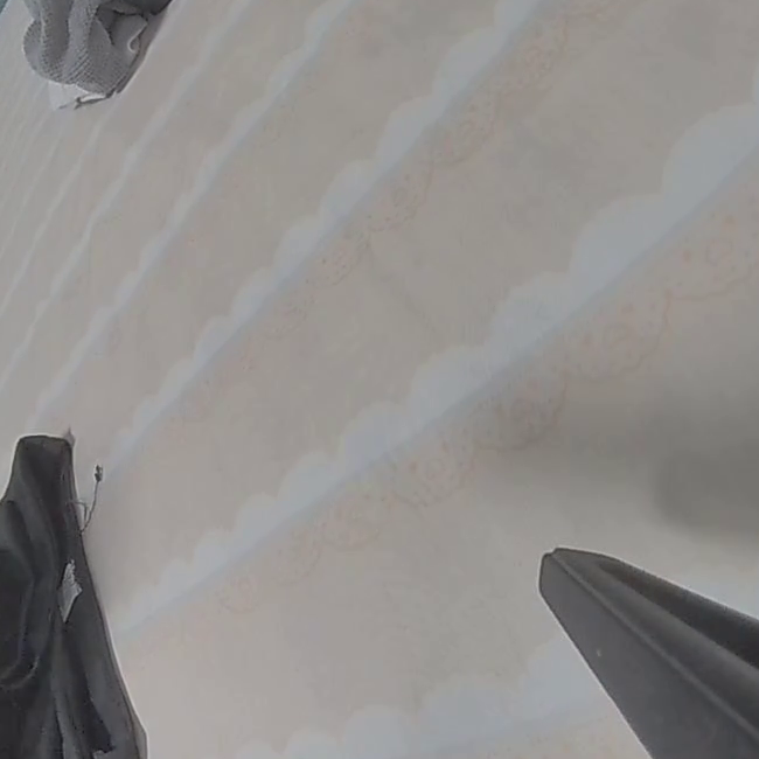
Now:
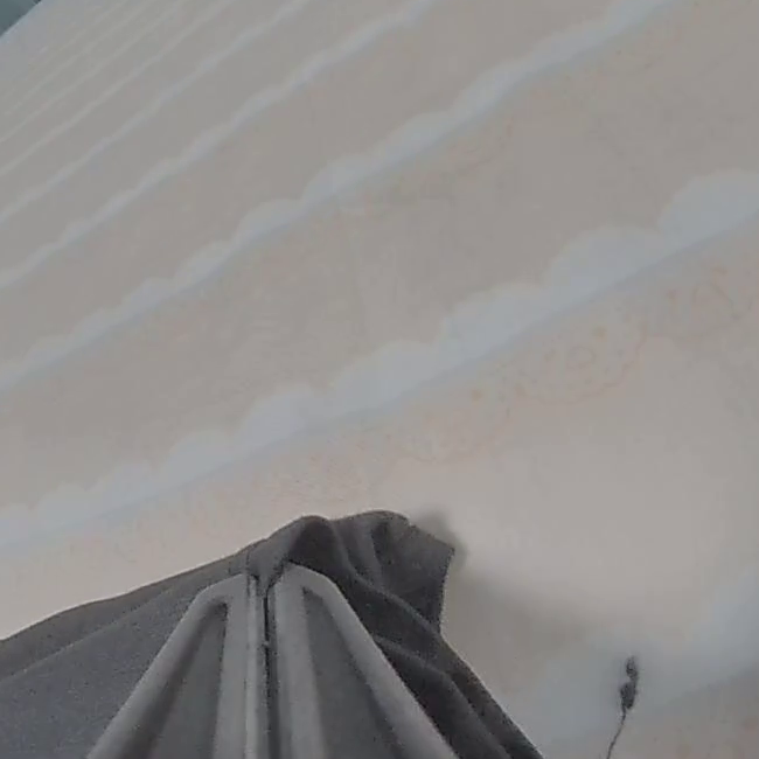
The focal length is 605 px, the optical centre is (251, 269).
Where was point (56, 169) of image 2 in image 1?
out of view
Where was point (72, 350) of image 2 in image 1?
[2, 391]
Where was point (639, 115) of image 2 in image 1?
[117, 242]
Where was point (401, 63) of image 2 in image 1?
[74, 208]
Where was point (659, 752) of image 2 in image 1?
[102, 493]
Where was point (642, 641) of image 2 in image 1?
[99, 459]
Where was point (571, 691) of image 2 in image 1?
[90, 478]
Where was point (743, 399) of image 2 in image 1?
[118, 373]
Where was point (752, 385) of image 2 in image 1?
[120, 368]
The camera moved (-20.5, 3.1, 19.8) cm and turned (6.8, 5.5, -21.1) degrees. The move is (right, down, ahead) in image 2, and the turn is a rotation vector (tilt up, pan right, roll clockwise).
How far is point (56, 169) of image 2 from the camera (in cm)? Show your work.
In image 1: out of view, so can't triangulate
Depth by eye ≈ 37.9 cm
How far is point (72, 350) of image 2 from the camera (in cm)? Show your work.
In image 1: (2, 391)
Lens distortion: too large to triangulate
Depth by eye ≈ 23.3 cm
